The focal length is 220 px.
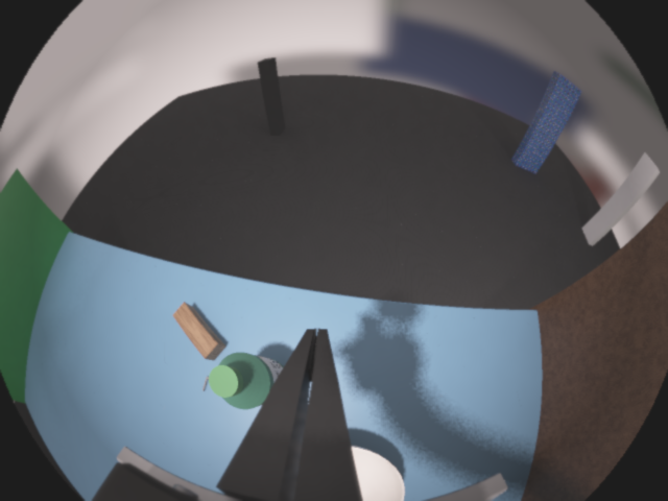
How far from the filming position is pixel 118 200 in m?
1.571

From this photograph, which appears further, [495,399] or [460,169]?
[460,169]

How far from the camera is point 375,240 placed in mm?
1278

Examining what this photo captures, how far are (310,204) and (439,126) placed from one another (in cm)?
197.0

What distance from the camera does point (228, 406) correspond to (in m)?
0.247

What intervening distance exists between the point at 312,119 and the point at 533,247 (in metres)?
2.462

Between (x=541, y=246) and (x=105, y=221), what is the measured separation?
13.633 ft

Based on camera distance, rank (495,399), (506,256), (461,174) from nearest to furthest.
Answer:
(495,399)
(506,256)
(461,174)

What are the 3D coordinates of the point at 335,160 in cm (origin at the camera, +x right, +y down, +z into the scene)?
(1.3, -73.0, 168.3)

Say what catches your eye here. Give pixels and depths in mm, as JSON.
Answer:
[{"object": "bottle", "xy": [247, 379], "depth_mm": 172}, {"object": "block", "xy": [198, 332], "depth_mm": 277}]

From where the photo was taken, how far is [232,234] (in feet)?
4.277

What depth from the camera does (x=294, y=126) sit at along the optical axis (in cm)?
201.4

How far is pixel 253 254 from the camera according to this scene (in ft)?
4.031

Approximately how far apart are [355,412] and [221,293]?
28.8 cm

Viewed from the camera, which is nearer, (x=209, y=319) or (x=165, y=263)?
(x=209, y=319)

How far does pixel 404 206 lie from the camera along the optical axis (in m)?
1.425

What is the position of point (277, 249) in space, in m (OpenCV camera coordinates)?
(-0.328, -0.003, 1.244)

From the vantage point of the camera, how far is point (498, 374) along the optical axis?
26.2 cm
